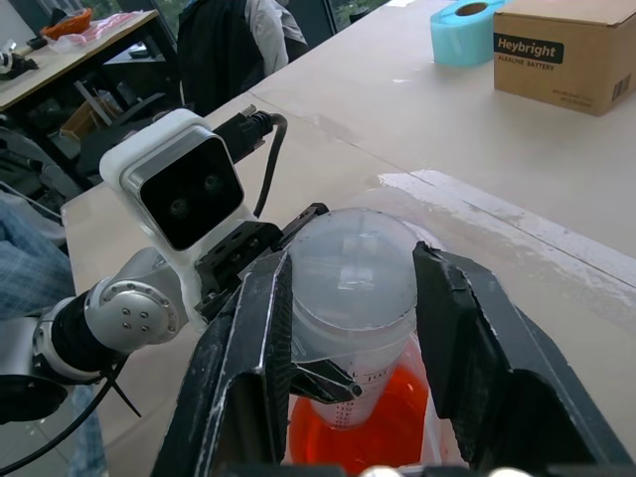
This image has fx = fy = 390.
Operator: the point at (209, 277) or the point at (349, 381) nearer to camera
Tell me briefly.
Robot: The point at (349, 381), I think.
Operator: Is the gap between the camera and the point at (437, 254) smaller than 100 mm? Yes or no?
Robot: Yes
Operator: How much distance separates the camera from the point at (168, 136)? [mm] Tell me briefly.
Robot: 159 mm from the camera.
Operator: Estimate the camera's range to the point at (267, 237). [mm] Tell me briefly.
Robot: Approximately 175 mm.
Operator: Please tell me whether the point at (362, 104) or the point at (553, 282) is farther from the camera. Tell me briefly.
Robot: I think the point at (362, 104).
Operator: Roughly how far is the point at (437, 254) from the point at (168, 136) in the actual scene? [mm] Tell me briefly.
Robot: Roughly 122 mm.
